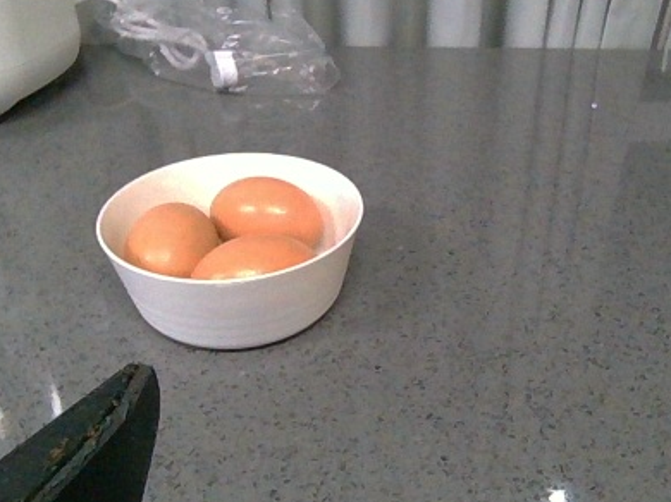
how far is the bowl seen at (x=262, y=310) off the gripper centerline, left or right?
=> left by 5.1 centimetres
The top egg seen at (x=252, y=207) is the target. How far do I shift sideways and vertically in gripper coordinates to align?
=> left by 6.5 centimetres and down by 8.4 centimetres
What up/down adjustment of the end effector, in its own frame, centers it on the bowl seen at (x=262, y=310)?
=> down by 9.4 centimetres
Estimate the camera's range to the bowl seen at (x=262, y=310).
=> 27.5 centimetres
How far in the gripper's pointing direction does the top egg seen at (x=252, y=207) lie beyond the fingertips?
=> 21.5 centimetres
